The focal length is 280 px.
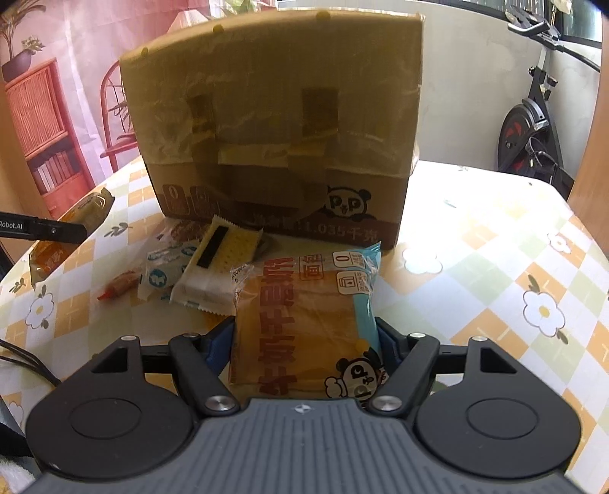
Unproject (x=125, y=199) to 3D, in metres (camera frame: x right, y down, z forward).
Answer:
(-0.298, -0.090, 0.404)

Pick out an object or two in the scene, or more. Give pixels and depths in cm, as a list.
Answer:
- yellow wafer packet [225, 254]: 23.2 cm
- wrapped bread packet [304, 323]: 12.0 cm
- counter [494, 246]: 26.4 cm
- exercise bike [533, 125]: 84.0 cm

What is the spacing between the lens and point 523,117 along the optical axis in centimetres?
92.8

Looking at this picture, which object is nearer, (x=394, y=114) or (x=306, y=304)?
(x=306, y=304)

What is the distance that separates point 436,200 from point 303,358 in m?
0.307

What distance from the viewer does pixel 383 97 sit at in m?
0.177

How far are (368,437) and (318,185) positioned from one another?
219 millimetres

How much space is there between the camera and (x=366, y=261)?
0.473 ft

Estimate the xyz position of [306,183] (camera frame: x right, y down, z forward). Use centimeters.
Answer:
(0.3, -6.2, 24.4)

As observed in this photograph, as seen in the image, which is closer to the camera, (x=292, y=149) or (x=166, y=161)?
(x=292, y=149)

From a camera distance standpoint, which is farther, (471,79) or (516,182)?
(471,79)

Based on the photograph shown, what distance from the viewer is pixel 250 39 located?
16.9 cm

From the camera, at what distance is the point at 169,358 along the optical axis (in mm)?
82

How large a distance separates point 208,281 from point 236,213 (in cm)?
11.2

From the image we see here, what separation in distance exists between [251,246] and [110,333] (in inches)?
6.33

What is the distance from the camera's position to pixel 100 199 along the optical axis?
21.8 cm

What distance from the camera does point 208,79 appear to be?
0.660 ft

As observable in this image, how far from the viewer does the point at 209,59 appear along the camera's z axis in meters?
0.187
